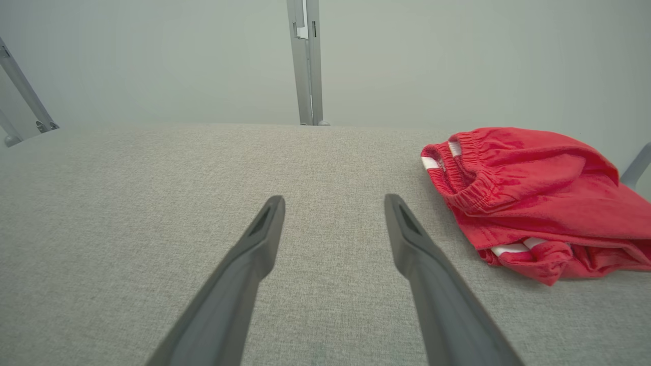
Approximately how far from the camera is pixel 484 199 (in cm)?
19.2

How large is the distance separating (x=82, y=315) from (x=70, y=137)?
0.40m

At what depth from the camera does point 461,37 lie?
21.94 inches

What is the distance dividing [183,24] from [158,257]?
640 mm

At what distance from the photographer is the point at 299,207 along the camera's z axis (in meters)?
0.26

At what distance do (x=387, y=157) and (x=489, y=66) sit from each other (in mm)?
467

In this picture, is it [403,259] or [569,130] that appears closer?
[403,259]

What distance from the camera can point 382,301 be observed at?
18.5 centimetres

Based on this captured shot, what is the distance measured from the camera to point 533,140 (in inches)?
9.16

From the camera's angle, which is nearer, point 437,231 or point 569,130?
point 437,231

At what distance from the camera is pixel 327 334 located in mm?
170

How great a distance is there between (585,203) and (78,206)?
48.5 cm

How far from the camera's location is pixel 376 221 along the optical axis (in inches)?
9.57

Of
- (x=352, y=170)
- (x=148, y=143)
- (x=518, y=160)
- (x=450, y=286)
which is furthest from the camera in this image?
(x=148, y=143)

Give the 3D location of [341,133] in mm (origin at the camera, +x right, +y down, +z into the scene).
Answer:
(25, -78, 400)

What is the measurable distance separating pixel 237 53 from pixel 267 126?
0.33m

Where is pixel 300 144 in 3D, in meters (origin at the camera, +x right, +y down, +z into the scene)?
(-0.037, -0.057, 0.372)

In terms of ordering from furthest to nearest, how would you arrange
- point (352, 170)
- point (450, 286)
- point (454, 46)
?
point (454, 46) > point (352, 170) > point (450, 286)

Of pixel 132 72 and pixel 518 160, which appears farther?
pixel 132 72

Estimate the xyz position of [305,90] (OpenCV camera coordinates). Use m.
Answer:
(-0.052, -0.250, 0.672)

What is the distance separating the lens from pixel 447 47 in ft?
1.88

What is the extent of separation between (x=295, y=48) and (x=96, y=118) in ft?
2.38

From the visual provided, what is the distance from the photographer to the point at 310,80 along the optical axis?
66.1 centimetres
